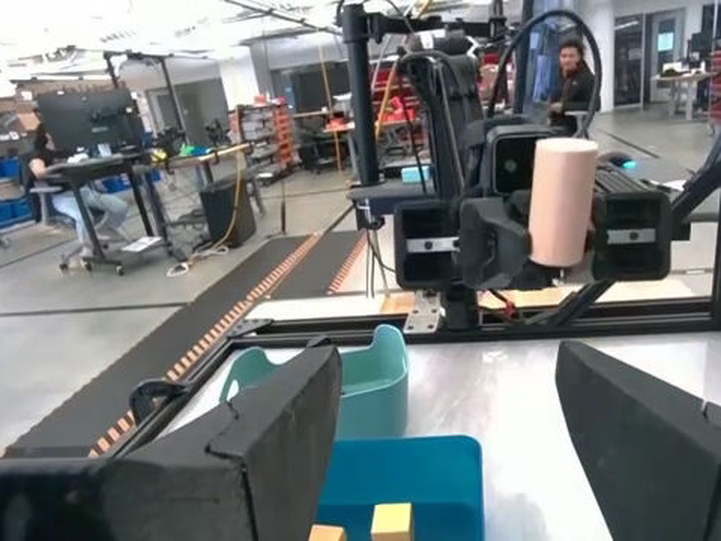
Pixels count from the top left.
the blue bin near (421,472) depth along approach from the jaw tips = 258 mm
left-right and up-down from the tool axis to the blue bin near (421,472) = right by 2 mm, down by 265 mm
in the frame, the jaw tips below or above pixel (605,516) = above
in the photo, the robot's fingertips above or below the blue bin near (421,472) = above
